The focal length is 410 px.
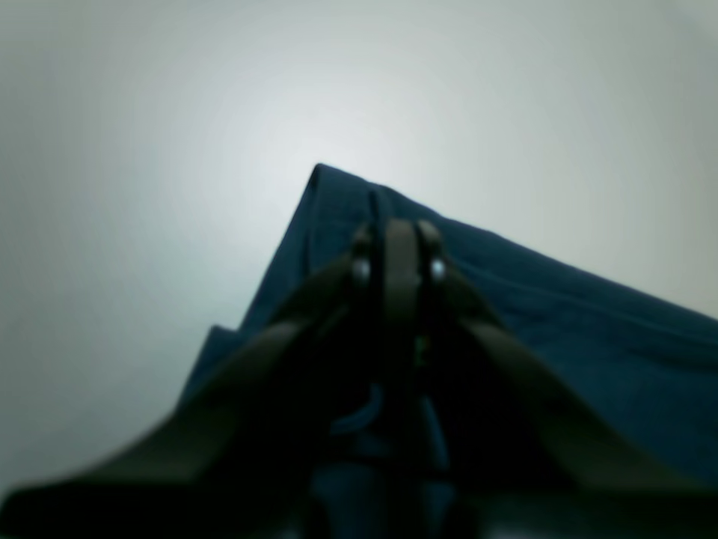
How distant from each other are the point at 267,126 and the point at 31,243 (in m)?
0.08

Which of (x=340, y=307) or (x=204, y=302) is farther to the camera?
(x=204, y=302)

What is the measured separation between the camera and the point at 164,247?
0.422 feet

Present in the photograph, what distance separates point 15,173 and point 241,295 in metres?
0.08

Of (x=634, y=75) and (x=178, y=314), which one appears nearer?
(x=178, y=314)

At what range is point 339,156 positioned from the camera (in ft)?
0.48

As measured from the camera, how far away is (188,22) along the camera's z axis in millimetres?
152

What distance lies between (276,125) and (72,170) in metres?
0.06

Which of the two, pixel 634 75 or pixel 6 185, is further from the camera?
pixel 634 75

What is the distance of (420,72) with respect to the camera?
162 millimetres

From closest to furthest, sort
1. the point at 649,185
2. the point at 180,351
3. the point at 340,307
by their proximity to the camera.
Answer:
the point at 340,307
the point at 180,351
the point at 649,185

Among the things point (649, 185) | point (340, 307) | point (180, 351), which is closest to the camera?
point (340, 307)

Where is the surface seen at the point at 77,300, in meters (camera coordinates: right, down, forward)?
(-0.080, 0.009, 0.121)

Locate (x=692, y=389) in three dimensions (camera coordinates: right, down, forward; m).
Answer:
(0.121, 0.044, 0.138)

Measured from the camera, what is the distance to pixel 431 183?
5.89 inches

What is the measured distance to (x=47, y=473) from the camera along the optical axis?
0.356 feet

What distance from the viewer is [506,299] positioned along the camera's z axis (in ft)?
0.45

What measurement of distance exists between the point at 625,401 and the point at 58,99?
21.4 cm

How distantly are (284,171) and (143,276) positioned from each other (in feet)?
0.18

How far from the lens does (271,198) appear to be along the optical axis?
0.14 meters

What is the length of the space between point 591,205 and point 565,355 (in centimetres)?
6.4

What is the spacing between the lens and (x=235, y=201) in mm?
136

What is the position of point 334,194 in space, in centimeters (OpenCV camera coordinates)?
(-0.8, -2.6, 14.0)
